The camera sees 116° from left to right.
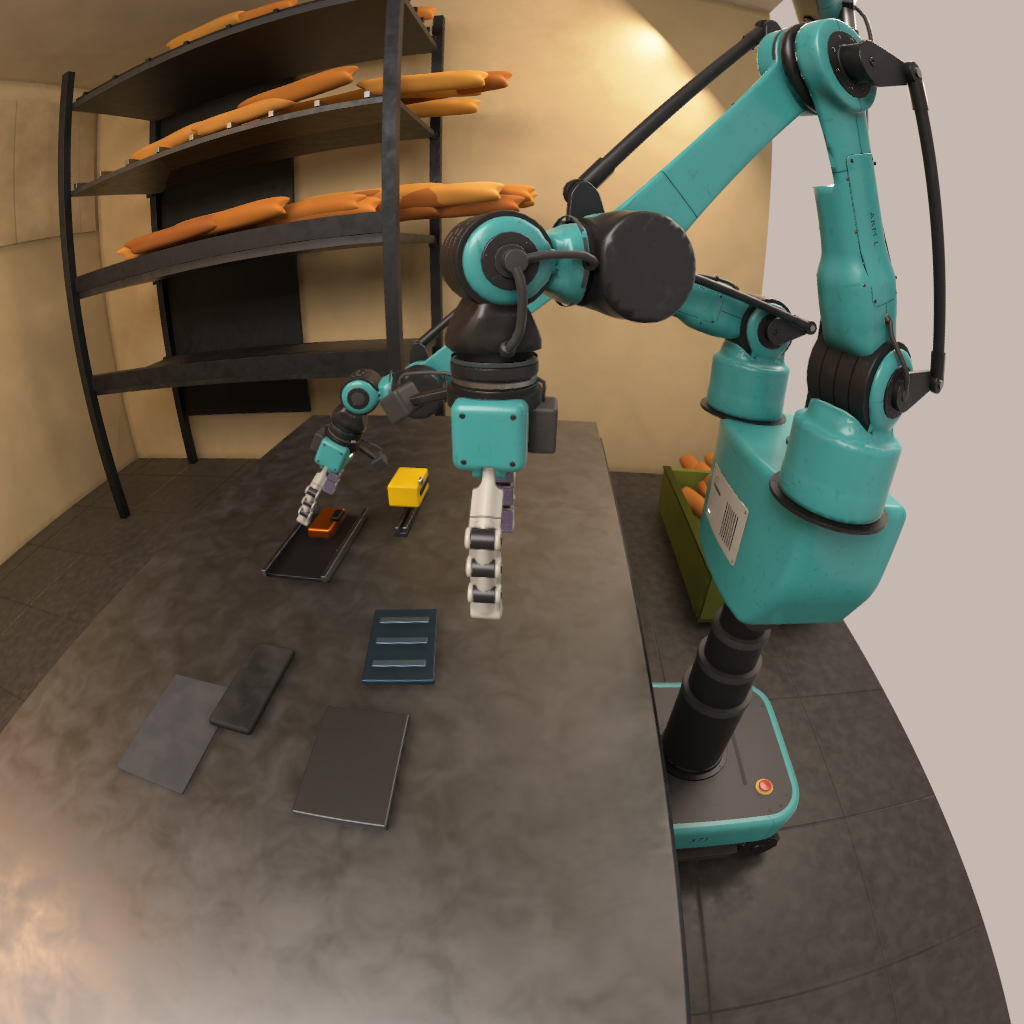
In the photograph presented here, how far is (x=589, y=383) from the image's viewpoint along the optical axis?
283.8 centimetres

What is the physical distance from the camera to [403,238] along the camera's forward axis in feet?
6.142

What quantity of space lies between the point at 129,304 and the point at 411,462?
318.2 cm

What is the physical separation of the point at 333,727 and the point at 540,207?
2644mm

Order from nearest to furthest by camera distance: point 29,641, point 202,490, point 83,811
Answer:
point 83,811, point 29,641, point 202,490

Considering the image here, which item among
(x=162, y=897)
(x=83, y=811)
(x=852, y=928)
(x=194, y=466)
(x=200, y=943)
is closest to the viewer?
(x=200, y=943)

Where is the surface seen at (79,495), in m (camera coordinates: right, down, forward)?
(-3.088, -0.118, 2.679)

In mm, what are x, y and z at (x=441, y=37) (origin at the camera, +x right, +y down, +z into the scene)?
(-369, -2484, 1798)

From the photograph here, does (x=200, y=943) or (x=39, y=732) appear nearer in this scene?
(x=200, y=943)

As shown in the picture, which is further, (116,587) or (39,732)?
(116,587)

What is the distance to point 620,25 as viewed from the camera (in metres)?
1.769

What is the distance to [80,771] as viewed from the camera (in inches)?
16.93

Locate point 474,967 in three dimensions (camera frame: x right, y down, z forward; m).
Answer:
(-0.034, 0.412, 0.325)

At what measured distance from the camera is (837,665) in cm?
162.0

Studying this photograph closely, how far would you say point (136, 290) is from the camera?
263.9 cm

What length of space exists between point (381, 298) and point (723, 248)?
1.960 meters

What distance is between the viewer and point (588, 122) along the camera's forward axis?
6.881ft

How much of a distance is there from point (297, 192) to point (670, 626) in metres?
3.006

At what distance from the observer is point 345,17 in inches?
52.92

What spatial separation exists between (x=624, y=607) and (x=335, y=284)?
2.662 meters

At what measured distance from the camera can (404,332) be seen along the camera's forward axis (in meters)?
2.761

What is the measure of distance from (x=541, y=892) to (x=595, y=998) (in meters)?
0.125

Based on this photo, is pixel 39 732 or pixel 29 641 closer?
pixel 39 732
